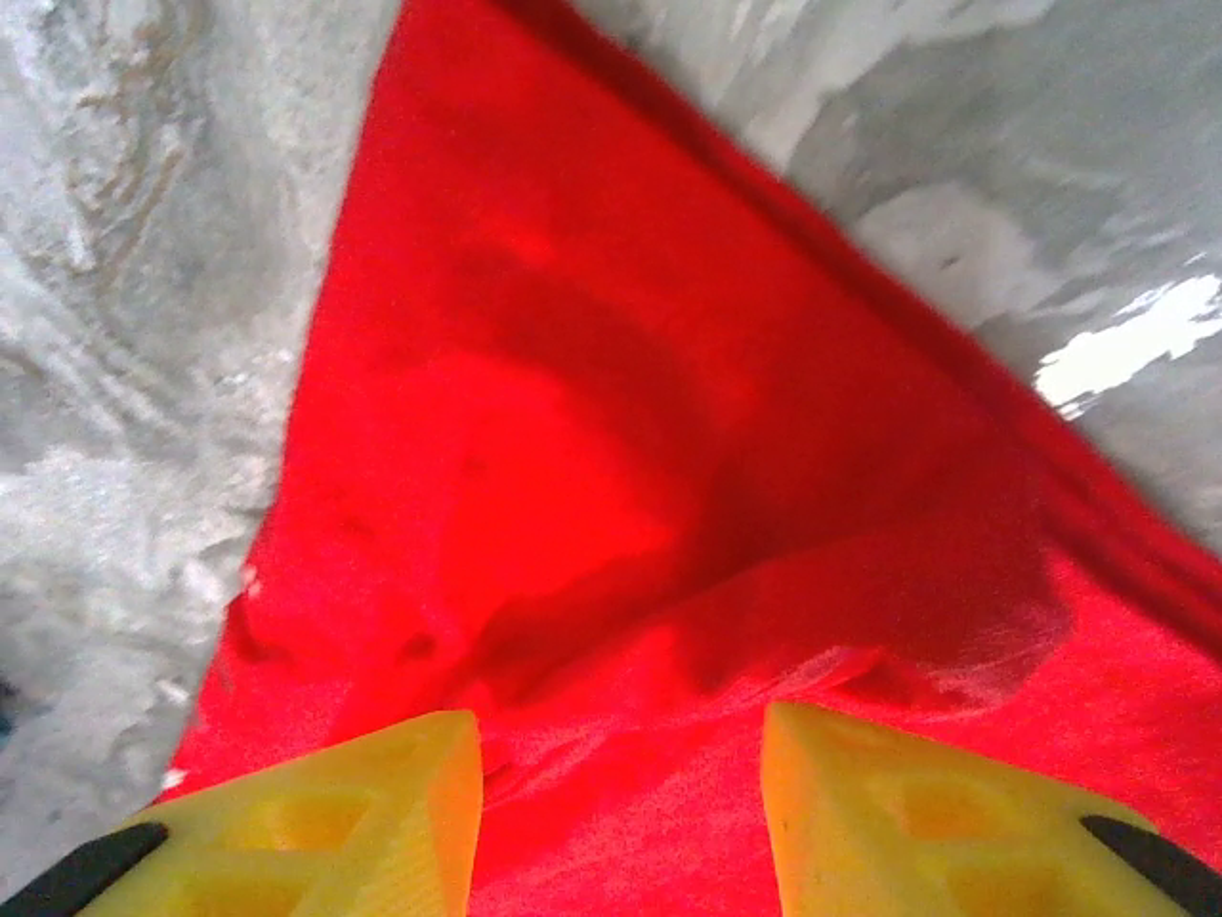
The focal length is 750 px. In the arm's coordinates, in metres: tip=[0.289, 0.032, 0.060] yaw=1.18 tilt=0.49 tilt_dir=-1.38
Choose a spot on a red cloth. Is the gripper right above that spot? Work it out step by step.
Red cloth: pixel (642, 469)
Going straight down, the gripper lands at: (734, 496)
Gap right in the image ≈ -0.017 m
Gap up in the image ≈ 0.001 m
Image right, in the arm's axes = (cos(yaw), sin(yaw)) = (cos(1.18), sin(1.18)) = (0.381, 0.925)
Image up, in the arm's axes = (-sin(yaw), cos(yaw)) = (-0.925, 0.381)
Move = gap right × image right + gap up × image up = -0.017 × (0.381, 0.925) + 0.001 × (-0.925, 0.381) = (-0.007, -0.015) m
New position = tip + move = (0.289, 0.032) + (-0.007, -0.015) = (0.282, 0.017) m
Distance to move = √((-0.007)² + (-0.015)²) = 0.017 m
Lined up (within 0.02 m)? 0.017 < 0.02, so yes
